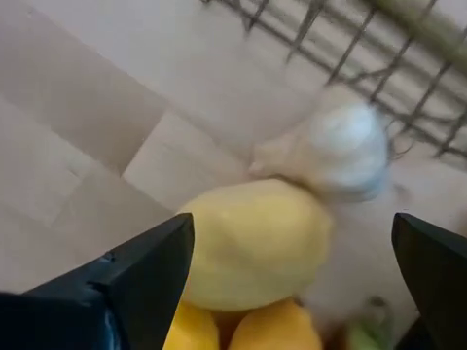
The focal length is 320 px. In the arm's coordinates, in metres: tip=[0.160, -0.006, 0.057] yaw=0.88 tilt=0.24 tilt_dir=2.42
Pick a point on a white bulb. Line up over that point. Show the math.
White bulb: at (346, 150)
Where the gripper would land: (295, 221)
Offset right in the picture: about 0.022 m
Offset up in the picture: about 0.026 m
Picture right, in the arm's axes = (cos(yaw), sin(yaw)) = (cos(0.88), sin(0.88)) = (0.637, 0.771)
Picture up, in the arm's axes = (-sin(yaw), cos(yaw)) = (-0.771, 0.637)
Move = offset right * picture right + offset up * picture up = 0.022 * (0.637, 0.771) + 0.026 * (-0.771, 0.637) = (-0.006, 0.034) m
New position = tip + move = (0.160, -0.006) + (-0.006, 0.034) = (0.154, 0.028) m
Distance to move = sqrt((-0.006)^2 + 0.034^2) = 0.035 m
Lined up already (within 0.02 m)? 0.035 >= 0.02, so no
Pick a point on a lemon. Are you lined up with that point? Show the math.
Lemon: at (260, 244)
Where the gripper would land: (295, 221)
Offset right in the picture: about -0.012 m
Offset up in the picture: about -0.009 m
Picture right, in the arm's axes = (cos(yaw), sin(yaw)) = (cos(0.88), sin(0.88)) = (0.637, 0.771)
Picture up, in the arm's axes = (-sin(yaw), cos(yaw)) = (-0.771, 0.637)
Move = offset right * picture right + offset up * picture up = -0.012 * (0.637, 0.771) + (-0.009) * (-0.771, 0.637) = (-0.001, -0.015) m
New position = tip + move = (0.160, -0.006) + (-0.001, -0.015) = (0.159, -0.021) m
Distance to move = sqrt((-0.001)^2 + (-0.015)^2) = 0.015 m
Lined up (within 0.02 m)? 0.015 < 0.02, so yes
